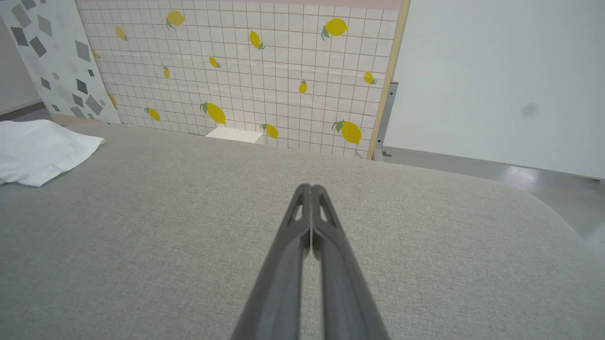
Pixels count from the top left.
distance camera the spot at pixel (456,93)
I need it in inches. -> 35.3
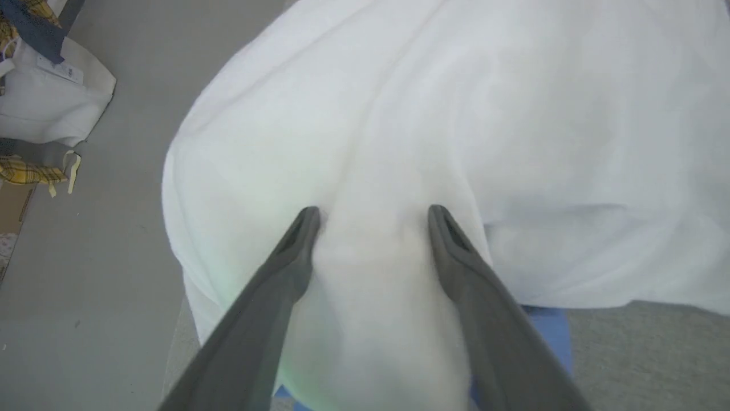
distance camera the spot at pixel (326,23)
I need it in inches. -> 5.5
